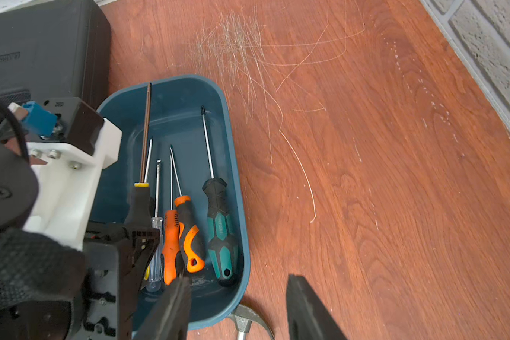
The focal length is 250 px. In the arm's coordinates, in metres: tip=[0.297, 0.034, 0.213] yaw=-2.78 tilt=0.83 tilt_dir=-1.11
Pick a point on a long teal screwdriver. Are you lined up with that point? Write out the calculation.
Long teal screwdriver: pixel (223, 245)
Spot straight below the gripper: (264, 267)
Error right in the picture ≈ -0.042 m
Error up in the picture ≈ 0.020 m
Picture right, in the arm's axes = (cos(yaw), sin(yaw)) = (cos(-2.78), sin(-2.78)) = (-0.935, -0.354)
Picture up, in the arm's axes = (-sin(yaw), cos(yaw)) = (0.354, -0.935)
Move = error right × picture right + error up × picture up = -0.042 × (-0.935, -0.354) + 0.020 × (0.354, -0.935) = (0.046, -0.004) m
Goal = tip + move = (0.297, 0.034) + (0.046, -0.004) = (0.343, 0.030) m
Length of the move = √(0.046² + (-0.004)²) = 0.046 m
Lined up (within 0.02 m)? 0.046 ≥ 0.02, so no
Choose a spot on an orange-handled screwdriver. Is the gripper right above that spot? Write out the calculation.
Orange-handled screwdriver: pixel (173, 263)
Spot straight below the gripper: (264, 267)
Error right in the picture ≈ -0.098 m
Error up in the picture ≈ 0.004 m
Picture right, in the arm's axes = (cos(yaw), sin(yaw)) = (cos(-2.78), sin(-2.78)) = (-0.935, -0.354)
Picture up, in the arm's axes = (-sin(yaw), cos(yaw)) = (0.354, -0.935)
Move = error right × picture right + error up × picture up = -0.098 × (-0.935, -0.354) + 0.004 × (0.354, -0.935) = (0.093, 0.031) m
Goal = tip + move = (0.297, 0.034) + (0.093, 0.031) = (0.390, 0.065) m
Length of the move = √(0.093² + 0.031²) = 0.098 m
Lined up (within 0.02 m)? 0.098 ≥ 0.02, so no
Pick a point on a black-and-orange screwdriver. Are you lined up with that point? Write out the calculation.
Black-and-orange screwdriver: pixel (193, 249)
Spot straight below the gripper: (264, 267)
Error right in the picture ≈ -0.077 m
Error up in the picture ≈ 0.017 m
Picture right, in the arm's axes = (cos(yaw), sin(yaw)) = (cos(-2.78), sin(-2.78)) = (-0.935, -0.354)
Picture up, in the arm's axes = (-sin(yaw), cos(yaw)) = (0.354, -0.935)
Move = error right × picture right + error up × picture up = -0.077 × (-0.935, -0.354) + 0.017 × (0.354, -0.935) = (0.078, 0.011) m
Goal = tip + move = (0.297, 0.034) + (0.078, 0.011) = (0.375, 0.045) m
Length of the move = √(0.078² + 0.011²) = 0.079 m
Lined up (within 0.02 m)? 0.079 ≥ 0.02, so no
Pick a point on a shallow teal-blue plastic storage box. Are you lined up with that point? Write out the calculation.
Shallow teal-blue plastic storage box: pixel (181, 94)
Spot straight below the gripper: (264, 267)
Error right in the picture ≈ -0.100 m
Error up in the picture ≈ 0.191 m
Picture right, in the arm's axes = (cos(yaw), sin(yaw)) = (cos(-2.78), sin(-2.78)) = (-0.935, -0.354)
Picture up, in the arm's axes = (-sin(yaw), cos(yaw)) = (0.354, -0.935)
Move = error right × picture right + error up × picture up = -0.100 × (-0.935, -0.354) + 0.191 × (0.354, -0.935) = (0.161, -0.143) m
Goal = tip + move = (0.297, 0.034) + (0.161, -0.143) = (0.458, -0.109) m
Length of the move = √(0.161² + (-0.143)²) = 0.215 m
Lined up (within 0.02 m)? 0.215 ≥ 0.02, so no
